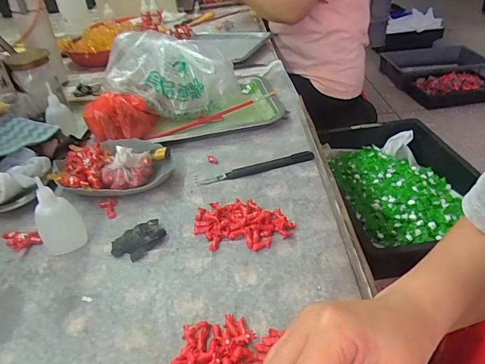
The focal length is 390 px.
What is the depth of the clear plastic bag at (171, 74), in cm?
68.5
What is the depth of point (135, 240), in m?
0.440
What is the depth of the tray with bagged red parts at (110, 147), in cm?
54.3
